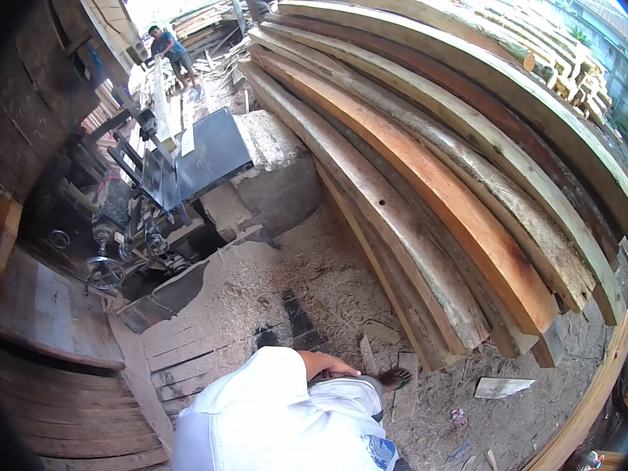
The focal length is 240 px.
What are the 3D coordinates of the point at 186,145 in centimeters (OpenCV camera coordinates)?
(-73.8, -51.0, 118.2)

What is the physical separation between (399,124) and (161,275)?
1995mm

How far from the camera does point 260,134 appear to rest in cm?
124.8

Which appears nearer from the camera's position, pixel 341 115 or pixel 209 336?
pixel 341 115

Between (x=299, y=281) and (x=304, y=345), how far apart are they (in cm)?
42.3

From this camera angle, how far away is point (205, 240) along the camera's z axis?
1.521 meters

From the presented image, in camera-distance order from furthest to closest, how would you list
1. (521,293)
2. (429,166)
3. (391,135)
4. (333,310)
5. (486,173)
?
(333,310), (391,135), (429,166), (486,173), (521,293)

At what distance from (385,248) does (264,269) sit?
2.931 ft

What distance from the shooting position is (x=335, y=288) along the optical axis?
1.535m

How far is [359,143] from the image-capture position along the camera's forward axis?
99.6 centimetres

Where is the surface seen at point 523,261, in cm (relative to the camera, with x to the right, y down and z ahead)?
(60.2, 7.7, 49.7)

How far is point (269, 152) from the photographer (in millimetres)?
1171

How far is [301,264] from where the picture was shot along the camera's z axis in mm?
1627

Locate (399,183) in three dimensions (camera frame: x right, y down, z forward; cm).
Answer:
(31.8, -19.5, 85.3)

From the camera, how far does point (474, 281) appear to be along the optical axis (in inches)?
25.47

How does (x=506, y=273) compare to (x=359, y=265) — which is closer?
(x=506, y=273)

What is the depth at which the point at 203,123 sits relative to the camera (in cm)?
127.6

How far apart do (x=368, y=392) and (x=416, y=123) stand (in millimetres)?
878

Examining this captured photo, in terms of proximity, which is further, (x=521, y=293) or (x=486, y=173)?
(x=486, y=173)

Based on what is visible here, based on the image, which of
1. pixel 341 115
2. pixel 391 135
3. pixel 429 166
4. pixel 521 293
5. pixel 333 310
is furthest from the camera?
pixel 333 310

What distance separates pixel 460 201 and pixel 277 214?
1060 mm

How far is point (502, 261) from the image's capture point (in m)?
0.526

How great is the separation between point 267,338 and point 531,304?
4.653 feet
